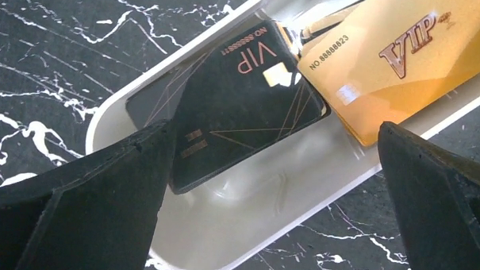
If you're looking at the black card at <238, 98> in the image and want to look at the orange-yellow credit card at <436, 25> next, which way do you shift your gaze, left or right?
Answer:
right
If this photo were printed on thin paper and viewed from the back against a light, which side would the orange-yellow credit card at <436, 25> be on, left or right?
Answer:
left
